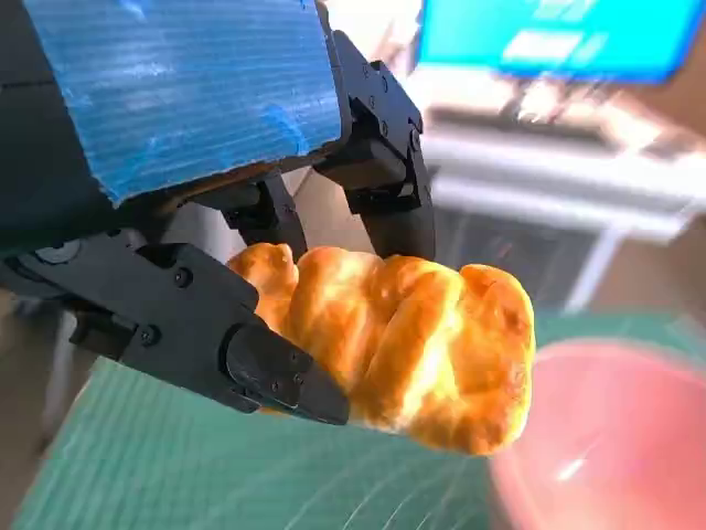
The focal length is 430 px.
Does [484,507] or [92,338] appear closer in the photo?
[92,338]

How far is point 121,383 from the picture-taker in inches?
13.53

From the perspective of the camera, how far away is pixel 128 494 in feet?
0.880

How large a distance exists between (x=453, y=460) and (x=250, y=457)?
0.150 metres

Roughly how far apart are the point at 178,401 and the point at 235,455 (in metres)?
0.070

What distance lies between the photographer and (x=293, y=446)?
0.317 m

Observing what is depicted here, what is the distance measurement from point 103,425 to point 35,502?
0.060 m

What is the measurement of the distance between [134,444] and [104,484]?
0.104ft

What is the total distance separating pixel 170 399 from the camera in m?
0.338

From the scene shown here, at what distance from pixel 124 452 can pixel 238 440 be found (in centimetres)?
7.6

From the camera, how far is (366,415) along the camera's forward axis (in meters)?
0.122

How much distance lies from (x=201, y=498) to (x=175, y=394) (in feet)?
0.311

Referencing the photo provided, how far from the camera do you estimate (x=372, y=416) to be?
121 mm

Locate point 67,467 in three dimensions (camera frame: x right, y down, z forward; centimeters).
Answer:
(-18.3, 12.9, 27.6)

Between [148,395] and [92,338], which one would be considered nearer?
[92,338]

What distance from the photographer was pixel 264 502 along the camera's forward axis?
276 millimetres

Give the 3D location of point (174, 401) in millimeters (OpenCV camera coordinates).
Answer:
(-138, 105, 337)

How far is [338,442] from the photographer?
32.6 centimetres

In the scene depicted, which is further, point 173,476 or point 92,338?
point 173,476

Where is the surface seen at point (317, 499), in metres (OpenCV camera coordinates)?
(-0.023, 0.153, 0.283)

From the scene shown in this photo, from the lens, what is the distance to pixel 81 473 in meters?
0.274
